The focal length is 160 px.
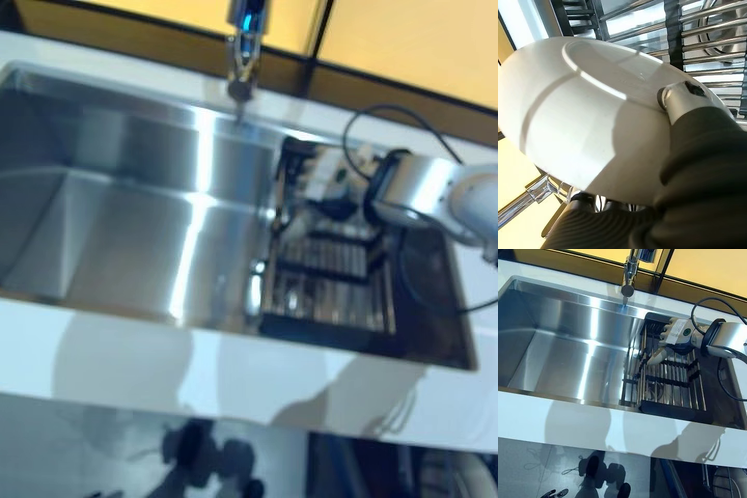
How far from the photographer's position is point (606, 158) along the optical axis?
8.4cm

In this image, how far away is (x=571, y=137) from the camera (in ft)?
0.280

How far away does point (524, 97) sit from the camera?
9.1 centimetres

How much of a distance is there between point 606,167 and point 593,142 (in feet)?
0.048

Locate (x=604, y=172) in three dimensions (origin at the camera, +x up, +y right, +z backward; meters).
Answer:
(-0.025, -0.009, -0.083)

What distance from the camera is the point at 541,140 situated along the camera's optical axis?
0.279 ft

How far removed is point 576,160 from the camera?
0.275 ft

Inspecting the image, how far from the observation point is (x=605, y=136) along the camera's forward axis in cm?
8.6

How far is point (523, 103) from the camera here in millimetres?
90

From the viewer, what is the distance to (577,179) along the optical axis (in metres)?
0.083

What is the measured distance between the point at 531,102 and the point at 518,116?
0.40 inches

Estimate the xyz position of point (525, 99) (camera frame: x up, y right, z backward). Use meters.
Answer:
(0.014, -0.052, -0.091)

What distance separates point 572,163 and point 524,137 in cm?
2.9

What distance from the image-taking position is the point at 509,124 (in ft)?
0.301

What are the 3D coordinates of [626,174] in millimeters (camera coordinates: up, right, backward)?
(-26, 2, -83)
